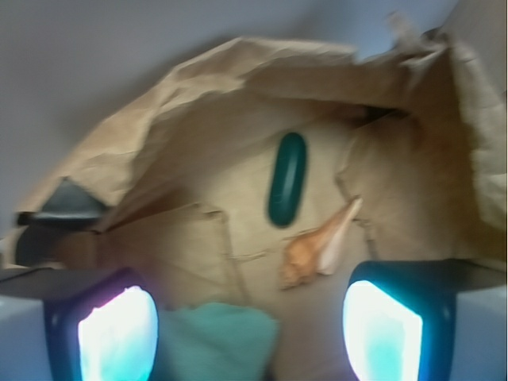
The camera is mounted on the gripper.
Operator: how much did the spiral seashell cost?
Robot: i can't tell its price from the photo.
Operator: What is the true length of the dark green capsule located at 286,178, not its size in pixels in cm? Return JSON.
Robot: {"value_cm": 7.4}
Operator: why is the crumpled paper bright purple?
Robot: the crumpled paper is actually brown, not purple.
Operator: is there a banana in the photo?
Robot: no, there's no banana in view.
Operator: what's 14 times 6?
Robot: it's 84
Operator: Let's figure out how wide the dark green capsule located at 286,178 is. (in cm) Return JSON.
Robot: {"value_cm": 2.4}
